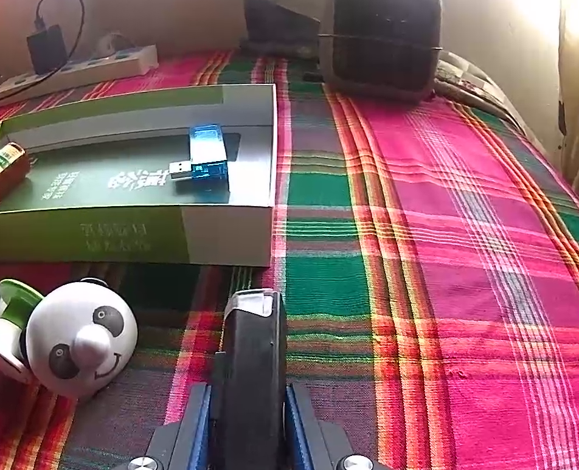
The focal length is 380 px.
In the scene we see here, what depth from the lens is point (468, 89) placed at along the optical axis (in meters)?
0.390

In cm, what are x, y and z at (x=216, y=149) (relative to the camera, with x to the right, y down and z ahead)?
(-4.2, -5.2, 21.7)

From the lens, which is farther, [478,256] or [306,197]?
[306,197]

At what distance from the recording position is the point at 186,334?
0.141 meters

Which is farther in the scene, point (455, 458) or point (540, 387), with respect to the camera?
point (540, 387)

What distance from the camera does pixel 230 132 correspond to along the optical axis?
265mm

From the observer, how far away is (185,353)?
0.134m

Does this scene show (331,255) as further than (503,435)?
Yes

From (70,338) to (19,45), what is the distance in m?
0.618

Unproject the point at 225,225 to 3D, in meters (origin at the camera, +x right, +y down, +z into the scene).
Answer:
(-0.026, -0.004, 0.154)

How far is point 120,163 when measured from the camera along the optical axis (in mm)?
237

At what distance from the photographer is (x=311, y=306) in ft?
0.509

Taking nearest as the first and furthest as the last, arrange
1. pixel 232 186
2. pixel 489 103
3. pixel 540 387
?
pixel 540 387
pixel 232 186
pixel 489 103

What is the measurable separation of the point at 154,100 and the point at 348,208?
16.5 centimetres

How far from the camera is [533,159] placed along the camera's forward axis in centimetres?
30.3

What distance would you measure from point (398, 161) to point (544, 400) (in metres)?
0.182

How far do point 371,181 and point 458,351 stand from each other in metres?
0.122

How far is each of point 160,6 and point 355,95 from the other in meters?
0.327

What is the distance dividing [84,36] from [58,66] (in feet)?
0.291

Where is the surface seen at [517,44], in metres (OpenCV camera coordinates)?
(0.362, -0.315, 0.455)

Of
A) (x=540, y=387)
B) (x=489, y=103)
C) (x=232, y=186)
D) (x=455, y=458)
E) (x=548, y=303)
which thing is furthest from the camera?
(x=489, y=103)

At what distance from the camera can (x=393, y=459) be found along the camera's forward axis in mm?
106

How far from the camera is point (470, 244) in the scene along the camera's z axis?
0.634ft
